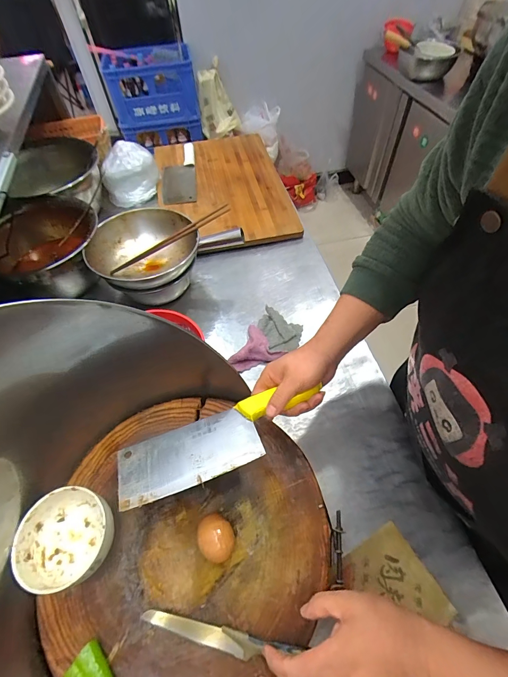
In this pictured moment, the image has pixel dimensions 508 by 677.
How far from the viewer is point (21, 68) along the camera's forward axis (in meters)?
0.944

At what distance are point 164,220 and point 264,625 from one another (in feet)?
2.403

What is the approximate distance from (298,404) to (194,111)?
1759mm

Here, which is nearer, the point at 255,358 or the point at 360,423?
the point at 360,423

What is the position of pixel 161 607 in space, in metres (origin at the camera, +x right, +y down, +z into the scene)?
(-0.110, 0.318, 0.387)

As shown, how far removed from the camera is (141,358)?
20.08 inches

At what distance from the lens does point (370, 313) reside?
1.428 feet

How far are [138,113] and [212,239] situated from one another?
1277 mm

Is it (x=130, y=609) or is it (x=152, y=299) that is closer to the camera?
(x=130, y=609)

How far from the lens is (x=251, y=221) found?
871 millimetres

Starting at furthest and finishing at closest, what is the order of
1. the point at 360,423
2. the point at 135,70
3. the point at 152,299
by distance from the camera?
the point at 135,70 → the point at 152,299 → the point at 360,423

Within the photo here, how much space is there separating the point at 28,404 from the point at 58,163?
0.801 metres

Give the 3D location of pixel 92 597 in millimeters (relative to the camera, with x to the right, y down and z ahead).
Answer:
(-193, 310, 391)

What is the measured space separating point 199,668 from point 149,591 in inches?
3.74

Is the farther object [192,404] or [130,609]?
[192,404]

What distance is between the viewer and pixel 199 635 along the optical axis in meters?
0.363

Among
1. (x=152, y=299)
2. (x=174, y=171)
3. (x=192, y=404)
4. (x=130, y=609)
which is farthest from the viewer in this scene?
(x=174, y=171)

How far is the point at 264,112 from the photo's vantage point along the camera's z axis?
6.347 ft

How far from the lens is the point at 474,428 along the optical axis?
0.265 metres

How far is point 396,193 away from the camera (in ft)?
6.275

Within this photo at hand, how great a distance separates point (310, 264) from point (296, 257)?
4.8cm

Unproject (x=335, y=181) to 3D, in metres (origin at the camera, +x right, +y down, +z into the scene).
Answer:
(0.558, -1.081, 2.251)

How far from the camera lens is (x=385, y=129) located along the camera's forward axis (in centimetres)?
171.9
